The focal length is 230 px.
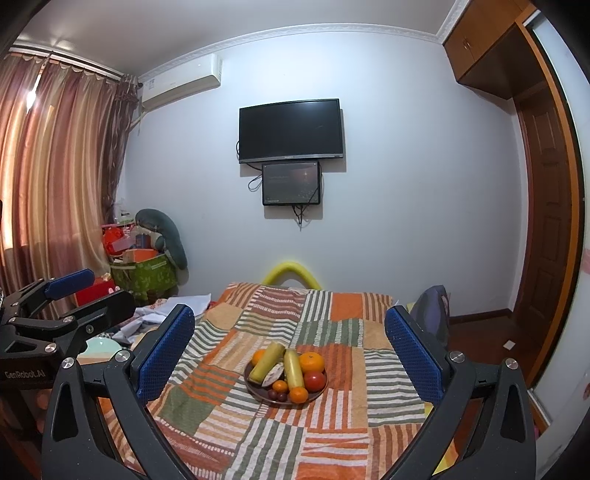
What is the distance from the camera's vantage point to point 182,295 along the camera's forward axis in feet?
6.230

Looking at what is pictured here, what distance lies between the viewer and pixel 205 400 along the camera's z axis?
38.3cm

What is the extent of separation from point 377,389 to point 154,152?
2277 millimetres

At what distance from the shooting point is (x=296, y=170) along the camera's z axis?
1.455 m

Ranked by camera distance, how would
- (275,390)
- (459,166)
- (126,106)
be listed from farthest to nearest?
(126,106)
(459,166)
(275,390)

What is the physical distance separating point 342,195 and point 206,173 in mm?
1052

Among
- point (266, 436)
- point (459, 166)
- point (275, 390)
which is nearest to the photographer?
point (266, 436)

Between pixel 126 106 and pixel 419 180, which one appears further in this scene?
pixel 126 106

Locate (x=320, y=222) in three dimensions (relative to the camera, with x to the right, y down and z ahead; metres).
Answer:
(0.220, -0.152, 1.565)

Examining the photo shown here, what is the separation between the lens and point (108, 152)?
1.501 meters

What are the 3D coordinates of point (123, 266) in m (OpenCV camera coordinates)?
(-1.263, 0.167, 1.415)

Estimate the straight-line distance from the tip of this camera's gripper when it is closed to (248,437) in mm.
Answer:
360

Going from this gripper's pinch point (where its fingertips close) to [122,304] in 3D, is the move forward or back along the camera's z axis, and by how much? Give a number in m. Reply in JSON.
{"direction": "back", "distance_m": 0.023}

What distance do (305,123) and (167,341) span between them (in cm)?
157.7

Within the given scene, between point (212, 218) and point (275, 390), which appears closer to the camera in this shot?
point (275, 390)

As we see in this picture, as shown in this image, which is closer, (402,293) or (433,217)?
(433,217)

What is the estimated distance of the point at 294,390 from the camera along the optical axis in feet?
1.273

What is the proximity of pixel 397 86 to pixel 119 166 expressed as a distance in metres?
2.559

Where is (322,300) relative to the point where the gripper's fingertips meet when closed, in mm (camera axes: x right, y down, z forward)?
(128, 177, 721)

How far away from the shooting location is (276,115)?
1420 mm

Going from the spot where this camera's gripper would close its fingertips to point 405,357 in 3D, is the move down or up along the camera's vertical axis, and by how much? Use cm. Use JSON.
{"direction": "down", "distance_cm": 1.8}

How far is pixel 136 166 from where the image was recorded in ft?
5.861

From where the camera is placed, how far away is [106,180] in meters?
1.563

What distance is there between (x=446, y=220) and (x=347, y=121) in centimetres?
100.7

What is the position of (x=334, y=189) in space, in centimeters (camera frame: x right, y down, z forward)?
(31.5, -37.9, 150.3)

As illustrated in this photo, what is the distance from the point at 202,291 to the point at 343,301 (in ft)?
4.650

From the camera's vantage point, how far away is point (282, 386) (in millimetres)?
419
